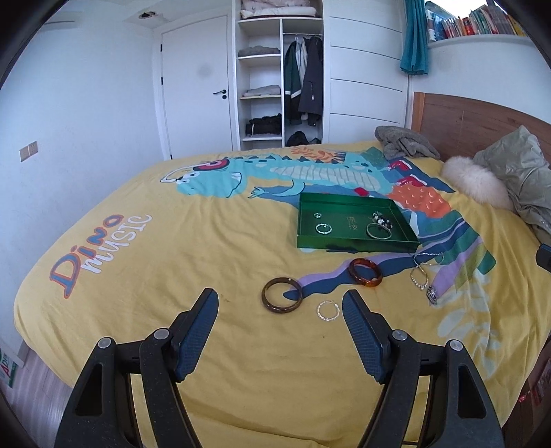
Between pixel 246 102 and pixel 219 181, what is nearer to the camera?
pixel 219 181

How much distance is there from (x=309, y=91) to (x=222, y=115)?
42.14 inches

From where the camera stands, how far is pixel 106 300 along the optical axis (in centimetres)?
31.6

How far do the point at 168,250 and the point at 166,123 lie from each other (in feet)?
7.74

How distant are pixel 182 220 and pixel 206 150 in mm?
2015

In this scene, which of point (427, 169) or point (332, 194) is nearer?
point (332, 194)

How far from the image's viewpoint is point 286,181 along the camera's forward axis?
0.77m

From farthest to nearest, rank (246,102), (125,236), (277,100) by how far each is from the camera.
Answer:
(277,100) > (246,102) > (125,236)

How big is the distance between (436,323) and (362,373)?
173 mm

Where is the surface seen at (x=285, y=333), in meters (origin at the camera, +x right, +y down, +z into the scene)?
(0.009, 0.157, 0.312)

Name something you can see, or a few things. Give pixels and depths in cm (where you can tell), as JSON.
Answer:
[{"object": "thin silver beaded bracelet", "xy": [324, 228]}, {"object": "teal dinosaur", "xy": [213, 182], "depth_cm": 78.6}, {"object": "pendant", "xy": [423, 272], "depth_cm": 39.2}, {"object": "shallow green rectangular metal tray", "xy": [344, 245], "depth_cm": 45.6}, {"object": "dark brown glossy bangle", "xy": [282, 295]}, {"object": "open white wardrobe", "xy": [281, 79]}]

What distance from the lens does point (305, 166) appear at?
910 millimetres

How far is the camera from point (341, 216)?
22.74 inches

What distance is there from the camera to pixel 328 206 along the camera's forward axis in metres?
0.62

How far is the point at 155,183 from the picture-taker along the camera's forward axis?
84.9 cm

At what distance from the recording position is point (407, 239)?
1.591 ft

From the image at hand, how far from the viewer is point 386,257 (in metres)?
0.44

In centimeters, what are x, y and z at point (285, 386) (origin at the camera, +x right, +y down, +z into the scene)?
(0.7, 21.0, 24.0)
